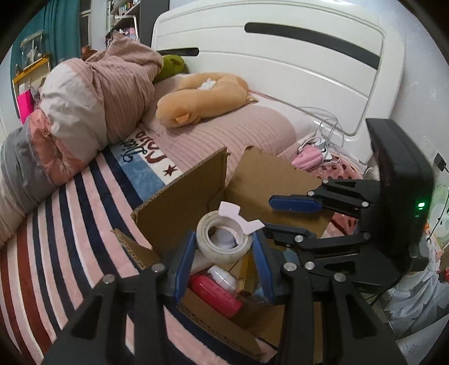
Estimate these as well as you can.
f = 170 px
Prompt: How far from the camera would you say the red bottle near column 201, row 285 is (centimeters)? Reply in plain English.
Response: The distance from the camera to the red bottle near column 201, row 285 is 21.7 centimeters.

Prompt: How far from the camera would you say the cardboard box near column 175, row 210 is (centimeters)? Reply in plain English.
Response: The distance from the camera to the cardboard box near column 175, row 210 is 17.6 centimeters.

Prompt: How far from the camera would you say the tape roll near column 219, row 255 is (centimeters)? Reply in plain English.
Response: The distance from the camera to the tape roll near column 219, row 255 is 10.9 centimeters.

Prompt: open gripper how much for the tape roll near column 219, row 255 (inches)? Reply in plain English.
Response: The tape roll near column 219, row 255 is roughly 1.6 inches across.

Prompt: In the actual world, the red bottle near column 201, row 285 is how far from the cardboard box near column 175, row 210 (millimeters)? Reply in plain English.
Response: The red bottle near column 201, row 285 and the cardboard box near column 175, row 210 are 123 millimeters apart.

